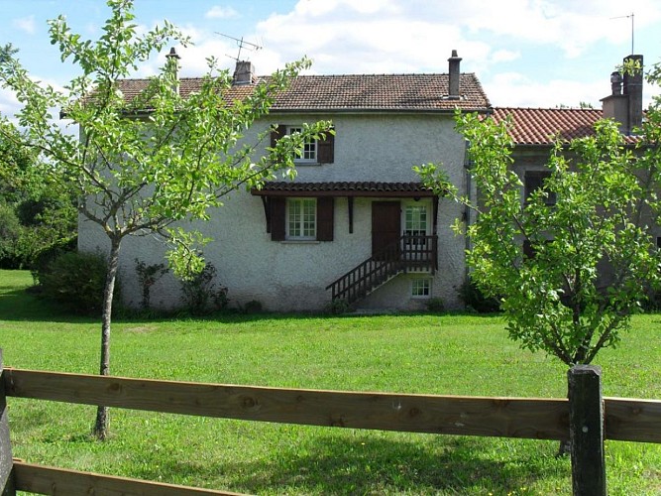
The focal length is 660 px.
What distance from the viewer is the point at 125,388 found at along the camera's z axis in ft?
12.0

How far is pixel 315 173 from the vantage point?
912 inches

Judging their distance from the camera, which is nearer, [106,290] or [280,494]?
[280,494]

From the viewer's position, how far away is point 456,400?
9.89 ft

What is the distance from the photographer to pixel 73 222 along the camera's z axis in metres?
34.9

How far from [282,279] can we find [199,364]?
11.4 m

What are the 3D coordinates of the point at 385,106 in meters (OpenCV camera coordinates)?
(1.87, -4.84, 22.72)

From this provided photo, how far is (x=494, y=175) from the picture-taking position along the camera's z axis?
6.16m

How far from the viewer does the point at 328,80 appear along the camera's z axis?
25.4m

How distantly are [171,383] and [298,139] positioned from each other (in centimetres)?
415

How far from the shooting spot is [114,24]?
20.9 feet

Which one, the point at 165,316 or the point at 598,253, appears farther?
the point at 165,316

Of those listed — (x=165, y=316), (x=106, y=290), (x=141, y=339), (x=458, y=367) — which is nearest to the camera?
(x=106, y=290)

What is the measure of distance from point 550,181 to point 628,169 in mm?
778

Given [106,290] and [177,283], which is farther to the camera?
[177,283]

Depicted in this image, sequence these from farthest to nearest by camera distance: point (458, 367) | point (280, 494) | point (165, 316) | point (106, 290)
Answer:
point (165, 316) → point (458, 367) → point (106, 290) → point (280, 494)

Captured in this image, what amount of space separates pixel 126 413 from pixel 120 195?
2774mm

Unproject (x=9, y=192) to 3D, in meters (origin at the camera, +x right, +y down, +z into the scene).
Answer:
(-11.34, -1.94, 23.41)

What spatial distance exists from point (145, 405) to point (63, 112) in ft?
15.1

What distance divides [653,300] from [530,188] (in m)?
5.55

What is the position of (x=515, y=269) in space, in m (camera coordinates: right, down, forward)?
(1.64, 0.19, 5.87)

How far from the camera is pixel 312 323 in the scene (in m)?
19.5

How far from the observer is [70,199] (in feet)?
27.9
